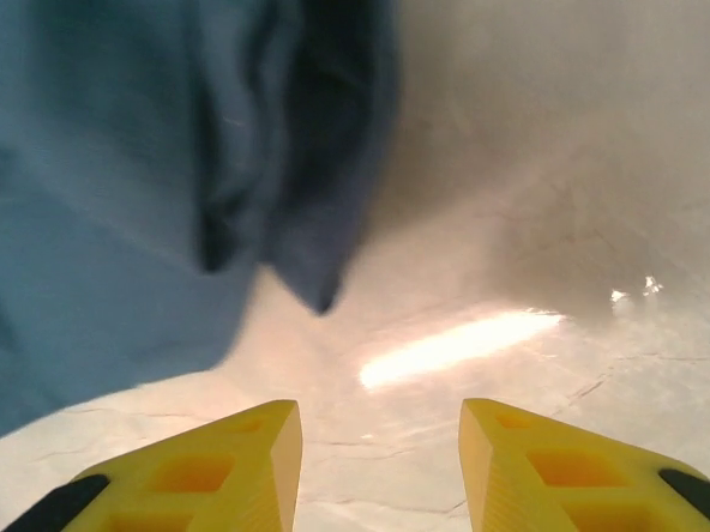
### What's the planar correction from the current tool axis to the blue fabric at (193, 109)? Round it. Reply in plain English.
Pointing the fingers straight at the blue fabric at (193, 109) calls for a shift of 0.04m to the left and 0.05m up.

### what depth is the blue fabric at (193, 109) at
Round it. Reply in plain English.
Seen from the camera, the blue fabric at (193, 109) lies at a depth of 0.10m.

